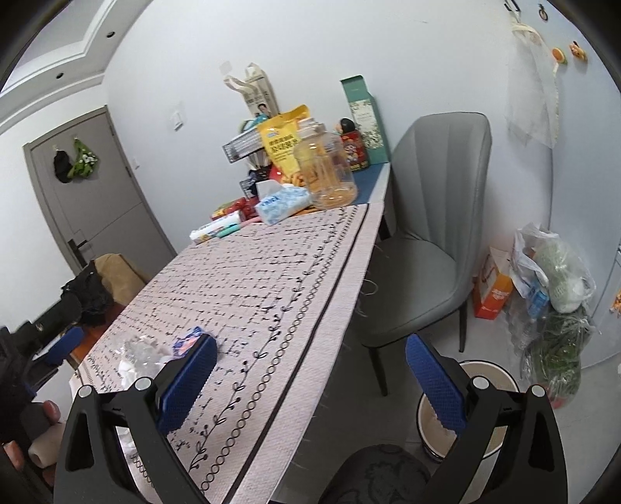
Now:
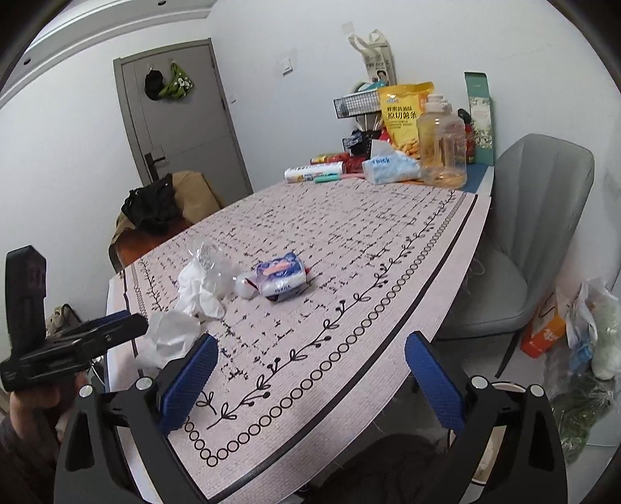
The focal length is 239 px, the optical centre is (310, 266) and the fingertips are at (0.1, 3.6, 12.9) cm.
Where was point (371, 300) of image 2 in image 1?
[268, 355]
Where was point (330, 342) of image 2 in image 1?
[240, 403]
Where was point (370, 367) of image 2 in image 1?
[274, 418]
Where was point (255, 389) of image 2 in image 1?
[196, 454]
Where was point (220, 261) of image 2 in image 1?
[144, 350]
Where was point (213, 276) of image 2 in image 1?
[141, 366]
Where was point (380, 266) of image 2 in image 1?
[273, 318]
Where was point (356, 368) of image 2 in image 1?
[264, 421]
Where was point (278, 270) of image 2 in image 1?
[189, 346]
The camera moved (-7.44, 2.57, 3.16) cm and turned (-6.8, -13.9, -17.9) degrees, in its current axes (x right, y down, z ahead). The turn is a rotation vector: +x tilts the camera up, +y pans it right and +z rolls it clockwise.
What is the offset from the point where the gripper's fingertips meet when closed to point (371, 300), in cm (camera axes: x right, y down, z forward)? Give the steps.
Match in image 1: (268, 355)
Lens distortion: too large to triangulate
Depth ≈ 25.0 cm
Right of the camera ≈ 6.6 cm
Down from the camera ≈ 3.7 cm
Offset = (right, down, depth) - fingertips = (6.6, 3.7, 25.0) - (0.1, 3.6, 12.9) = (6.5, 0.1, 12.1) cm
Between the fingers? no
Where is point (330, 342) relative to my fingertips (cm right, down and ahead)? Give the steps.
Match in image 1: (240, 403)
Lens distortion: too large to triangulate
Depth ≈ 21.6 cm
Right of the camera ≈ 1.8 cm
Down from the camera ≈ 7.2 cm
Offset = (right, down, depth) - fingertips = (1.8, 7.2, 21.6) - (0.1, 3.6, 12.9) = (1.7, 3.6, 8.7) cm
Between the fingers? no
